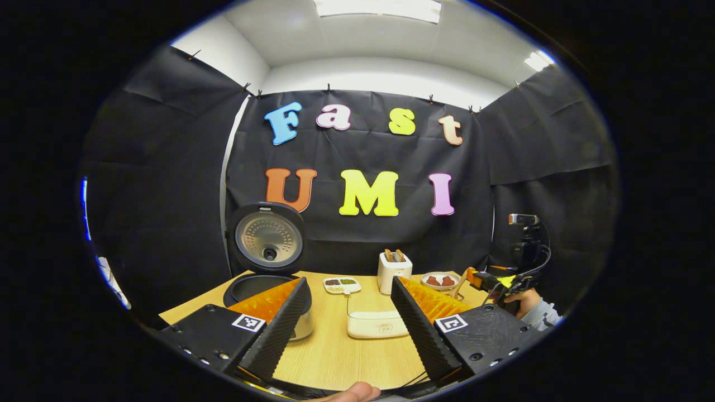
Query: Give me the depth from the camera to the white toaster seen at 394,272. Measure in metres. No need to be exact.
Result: about 0.65 metres
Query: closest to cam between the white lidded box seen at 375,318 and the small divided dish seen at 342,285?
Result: the white lidded box
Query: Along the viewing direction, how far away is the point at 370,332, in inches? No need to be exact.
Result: about 15 inches
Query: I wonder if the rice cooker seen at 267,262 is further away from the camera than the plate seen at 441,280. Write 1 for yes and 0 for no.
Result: 0
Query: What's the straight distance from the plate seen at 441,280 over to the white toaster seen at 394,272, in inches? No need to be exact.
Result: about 13 inches
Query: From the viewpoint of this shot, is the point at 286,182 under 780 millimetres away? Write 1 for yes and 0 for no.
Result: 0
